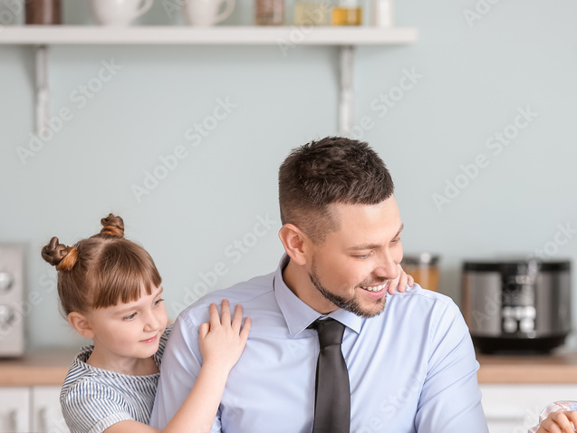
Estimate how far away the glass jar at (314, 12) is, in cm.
283.6
